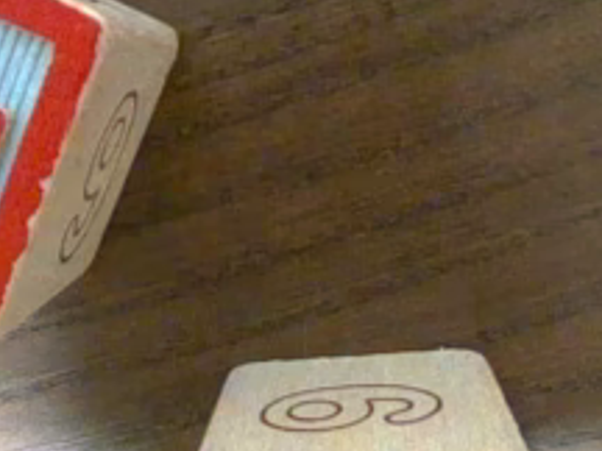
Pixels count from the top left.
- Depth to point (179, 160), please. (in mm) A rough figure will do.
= 102
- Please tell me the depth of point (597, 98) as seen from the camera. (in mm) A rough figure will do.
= 98
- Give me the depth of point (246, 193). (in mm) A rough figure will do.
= 102
